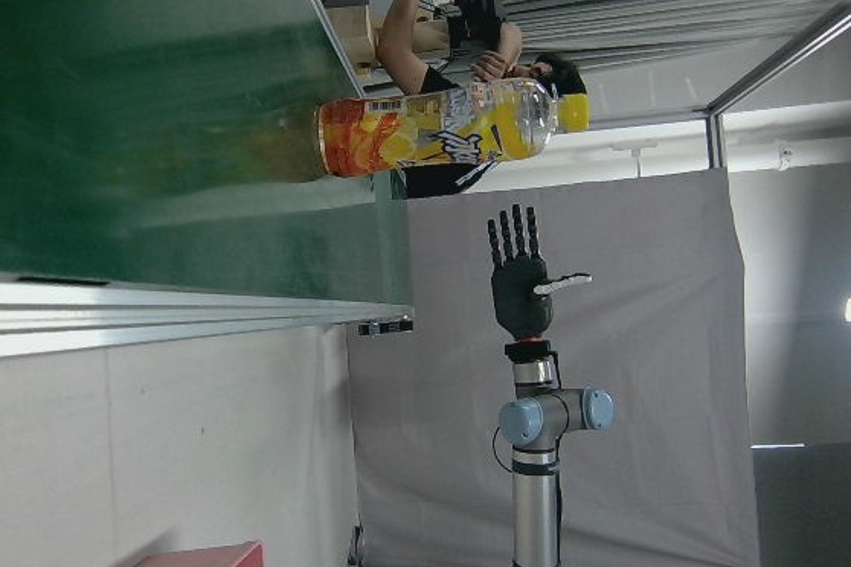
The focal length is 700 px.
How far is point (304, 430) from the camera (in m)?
1.28
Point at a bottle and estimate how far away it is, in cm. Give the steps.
Location: (504, 119)
Opposite edges: (434, 93), (442, 163)
Apparent size = sqrt((442 - 434)**2 + (163 - 93)**2) = 70 px
True size ~ 5.8 cm
Distance from the camera = focal length * true size / apparent size = 700 * 5.8 / 70 = 58.0 cm
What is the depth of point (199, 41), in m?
0.31
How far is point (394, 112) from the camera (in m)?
0.59
